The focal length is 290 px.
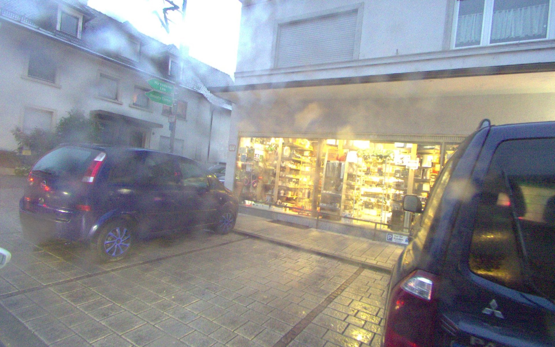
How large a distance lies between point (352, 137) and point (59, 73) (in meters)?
15.6

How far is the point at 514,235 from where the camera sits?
1164 millimetres

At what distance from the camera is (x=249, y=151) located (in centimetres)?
929

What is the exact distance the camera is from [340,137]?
7.75 m

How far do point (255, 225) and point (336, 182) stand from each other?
2.65 metres

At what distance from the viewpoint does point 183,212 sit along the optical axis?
5.01m

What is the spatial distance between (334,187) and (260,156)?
303 centimetres

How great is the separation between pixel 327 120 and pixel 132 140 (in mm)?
14804

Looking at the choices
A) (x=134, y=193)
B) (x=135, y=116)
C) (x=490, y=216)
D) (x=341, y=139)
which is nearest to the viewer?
(x=490, y=216)

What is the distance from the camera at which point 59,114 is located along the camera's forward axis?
48.7 feet

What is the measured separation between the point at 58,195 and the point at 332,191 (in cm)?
638

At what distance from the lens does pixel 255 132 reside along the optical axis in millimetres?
9111

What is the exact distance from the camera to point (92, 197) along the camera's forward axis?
3644 mm

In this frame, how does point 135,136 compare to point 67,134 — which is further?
point 135,136

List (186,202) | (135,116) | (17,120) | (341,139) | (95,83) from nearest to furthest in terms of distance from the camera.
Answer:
(186,202) → (341,139) → (17,120) → (95,83) → (135,116)

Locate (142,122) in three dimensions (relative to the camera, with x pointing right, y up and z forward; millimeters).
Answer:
(-8140, 3416, 17104)

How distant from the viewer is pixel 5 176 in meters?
11.8

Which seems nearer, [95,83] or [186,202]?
[186,202]

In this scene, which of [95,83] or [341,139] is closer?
[341,139]

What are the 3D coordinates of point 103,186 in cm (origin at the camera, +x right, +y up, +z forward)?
(-232, -7, 378)

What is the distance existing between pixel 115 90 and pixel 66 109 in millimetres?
3008

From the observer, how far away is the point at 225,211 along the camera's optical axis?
620 cm

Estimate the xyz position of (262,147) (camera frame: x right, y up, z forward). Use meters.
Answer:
(-0.56, 1.15, 10.12)
